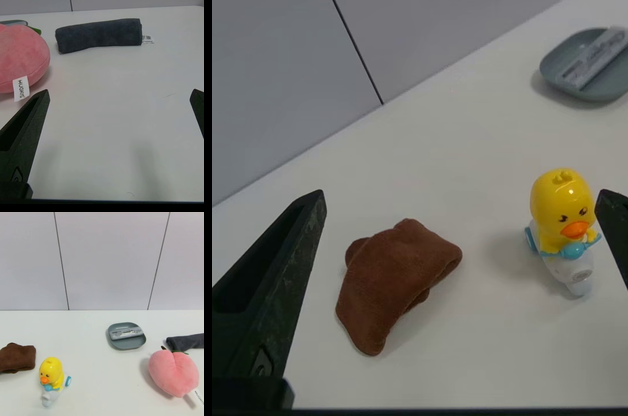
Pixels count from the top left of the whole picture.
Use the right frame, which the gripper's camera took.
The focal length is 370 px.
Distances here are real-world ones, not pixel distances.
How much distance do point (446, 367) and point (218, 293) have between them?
1.003ft

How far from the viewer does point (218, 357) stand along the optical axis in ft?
0.21

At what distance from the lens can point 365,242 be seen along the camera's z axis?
1.252ft

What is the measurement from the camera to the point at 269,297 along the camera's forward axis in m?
0.08

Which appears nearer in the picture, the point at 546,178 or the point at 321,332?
the point at 546,178

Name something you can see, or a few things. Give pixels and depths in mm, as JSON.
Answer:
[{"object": "dish", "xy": [624, 74], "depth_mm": 488}, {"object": "case", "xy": [597, 50], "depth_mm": 494}]

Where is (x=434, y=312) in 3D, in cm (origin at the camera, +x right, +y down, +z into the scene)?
(1.5, 10.7, 38.3)

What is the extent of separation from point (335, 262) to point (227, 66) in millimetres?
291

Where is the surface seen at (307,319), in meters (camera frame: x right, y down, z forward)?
(-0.128, 0.126, 0.425)

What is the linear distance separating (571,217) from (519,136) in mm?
223

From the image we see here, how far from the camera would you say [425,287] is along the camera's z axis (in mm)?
356

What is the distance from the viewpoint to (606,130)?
449 mm

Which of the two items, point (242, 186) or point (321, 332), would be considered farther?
point (242, 186)

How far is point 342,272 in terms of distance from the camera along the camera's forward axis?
447 mm

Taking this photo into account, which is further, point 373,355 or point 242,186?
point 242,186

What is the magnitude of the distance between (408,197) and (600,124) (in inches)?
10.10

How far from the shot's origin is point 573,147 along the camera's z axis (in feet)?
1.48

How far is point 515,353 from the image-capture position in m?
0.34
